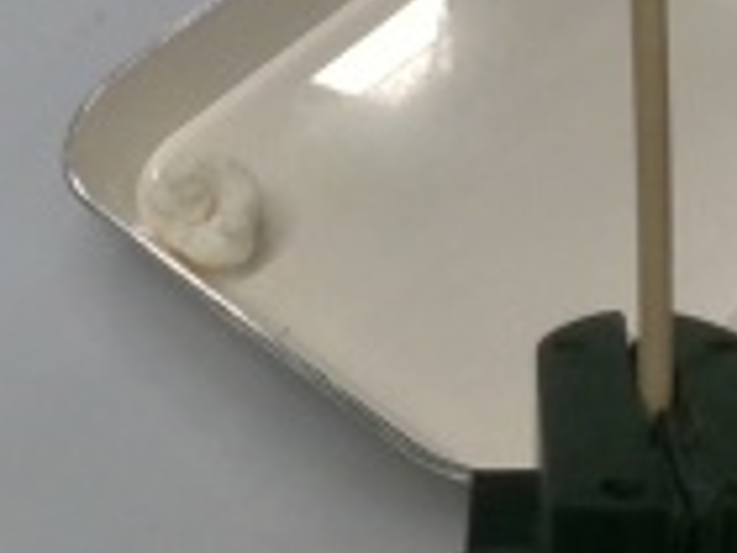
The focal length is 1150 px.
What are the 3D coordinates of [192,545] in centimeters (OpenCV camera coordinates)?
(-2.9, 4.6, 19.8)

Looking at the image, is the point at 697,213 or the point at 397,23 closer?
the point at 697,213

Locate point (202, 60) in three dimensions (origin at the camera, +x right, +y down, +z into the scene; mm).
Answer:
(-36, -48, 267)

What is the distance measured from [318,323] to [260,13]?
0.288ft

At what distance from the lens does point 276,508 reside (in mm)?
198

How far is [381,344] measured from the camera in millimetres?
214

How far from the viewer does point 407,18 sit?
276 millimetres

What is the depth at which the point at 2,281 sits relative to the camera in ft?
0.827

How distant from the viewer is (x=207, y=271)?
9.13 inches

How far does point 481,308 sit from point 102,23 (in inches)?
5.72

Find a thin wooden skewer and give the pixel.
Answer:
(650,34)

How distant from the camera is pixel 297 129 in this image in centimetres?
25.9

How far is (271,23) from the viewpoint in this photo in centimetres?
27.4

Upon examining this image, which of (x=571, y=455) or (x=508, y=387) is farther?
(x=508, y=387)

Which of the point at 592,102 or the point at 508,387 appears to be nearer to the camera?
the point at 508,387

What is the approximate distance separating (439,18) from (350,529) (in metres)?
0.133

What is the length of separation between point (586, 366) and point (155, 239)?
0.154m

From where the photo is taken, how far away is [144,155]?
0.855 ft
